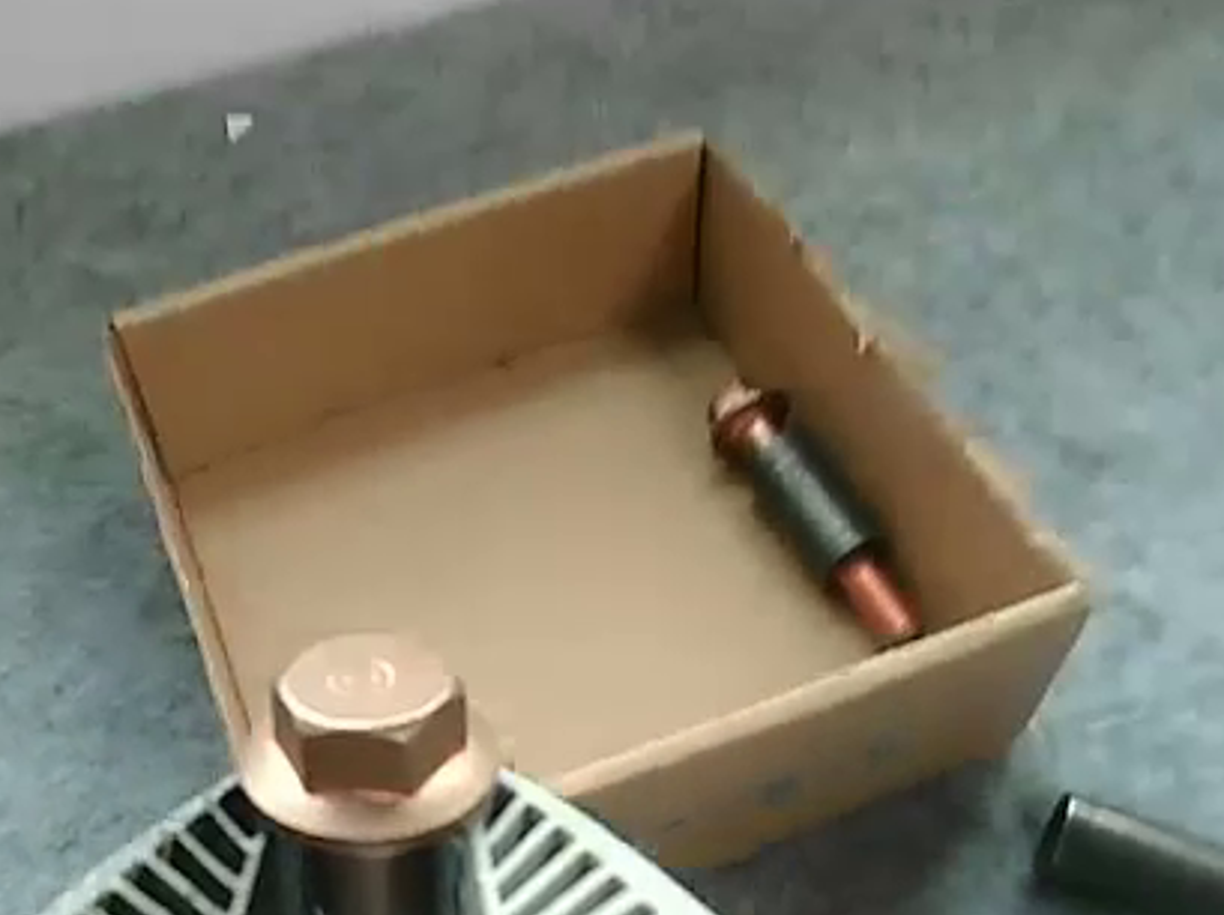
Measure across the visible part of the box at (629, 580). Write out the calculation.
Real size ≈ 16.0 cm
Edge pixels: (505, 194), (719, 860)
Size in pixels = sqrt((719 - 505)^2 + (860 - 194)^2) = 700 px
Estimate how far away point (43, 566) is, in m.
0.339
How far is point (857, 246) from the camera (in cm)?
37.1
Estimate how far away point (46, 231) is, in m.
0.414
